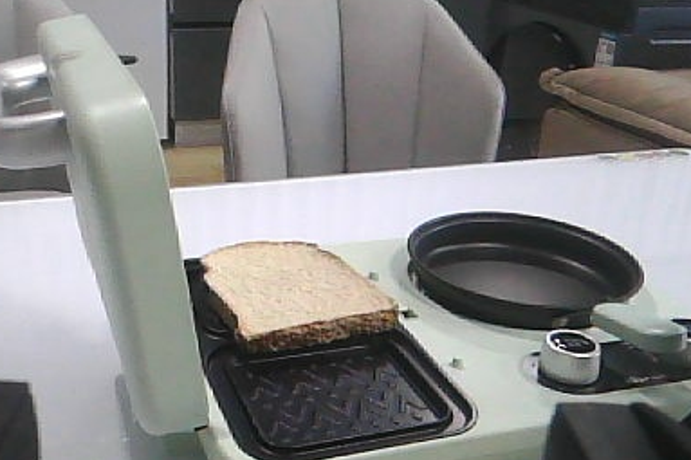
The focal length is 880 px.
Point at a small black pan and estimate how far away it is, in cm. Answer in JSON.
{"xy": [506, 269], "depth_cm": 67.0}
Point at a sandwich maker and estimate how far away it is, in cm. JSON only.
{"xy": [439, 401], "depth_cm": 49.1}
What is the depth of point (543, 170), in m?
1.072
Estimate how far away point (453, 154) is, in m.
1.477
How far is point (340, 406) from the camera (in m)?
0.487
